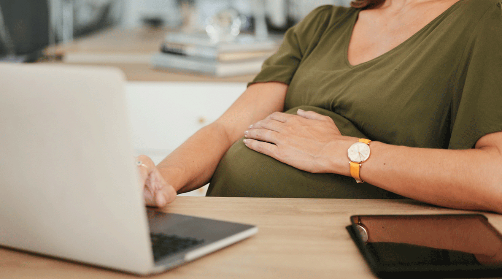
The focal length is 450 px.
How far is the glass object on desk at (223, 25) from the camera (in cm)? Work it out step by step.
Opposite edges: (205, 22), (241, 22)
Actual span ≈ 16.7 cm
Span in the image = 241 − 205 = 36 px
Distance from the camera = focal length × actual span / span in the image = 450 × 16.7 / 36 = 208.8 cm
